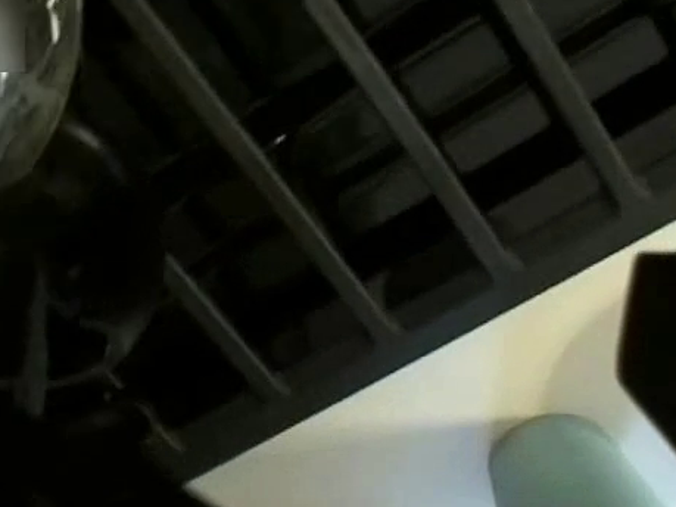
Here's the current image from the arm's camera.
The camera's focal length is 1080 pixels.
1. The spot at (541,282) further away than the spot at (21,355)?
A: Yes B: No
A
2. How far is the spot at (664,143) from the spot at (455,145)?
A: 13 centimetres B: 7 centimetres
B
3. Which has the larger depth value, the spot at (662,316) or the spot at (551,192)?
A: the spot at (551,192) B: the spot at (662,316)
A
4. From the camera, how far is the spot at (664,143)?
A: 42 centimetres B: 70 centimetres
A
5. Give me the depth of the spot at (455,145).
A: 43 centimetres B: 20 centimetres C: 4 centimetres D: 9 centimetres
A
